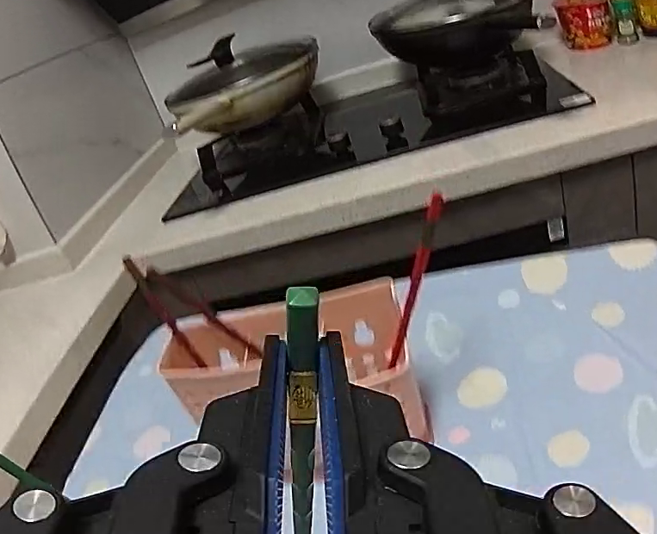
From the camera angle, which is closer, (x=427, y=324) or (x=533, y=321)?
(x=533, y=321)

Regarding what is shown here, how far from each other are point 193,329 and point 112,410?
10.06 inches

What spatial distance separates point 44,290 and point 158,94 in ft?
2.182

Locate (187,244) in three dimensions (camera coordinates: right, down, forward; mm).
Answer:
(-218, -34, 806)

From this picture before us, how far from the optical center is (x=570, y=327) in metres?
0.482

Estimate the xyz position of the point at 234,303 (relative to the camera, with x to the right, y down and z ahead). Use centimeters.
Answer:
(-15.5, 6.2, 87.6)

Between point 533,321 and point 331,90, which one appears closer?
point 533,321

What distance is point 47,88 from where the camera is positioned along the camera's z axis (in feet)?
2.896

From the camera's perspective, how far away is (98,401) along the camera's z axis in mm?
667

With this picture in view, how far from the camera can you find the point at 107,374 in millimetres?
702

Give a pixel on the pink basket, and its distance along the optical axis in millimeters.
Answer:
[214, 375], 371 millimeters

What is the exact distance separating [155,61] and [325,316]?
1.078m

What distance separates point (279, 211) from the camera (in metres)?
0.790

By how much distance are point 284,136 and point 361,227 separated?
0.339 m

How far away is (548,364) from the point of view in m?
0.458

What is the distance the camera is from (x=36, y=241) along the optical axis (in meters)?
0.848

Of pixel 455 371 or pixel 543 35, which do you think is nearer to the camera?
pixel 455 371

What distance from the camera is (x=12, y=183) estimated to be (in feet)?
2.585
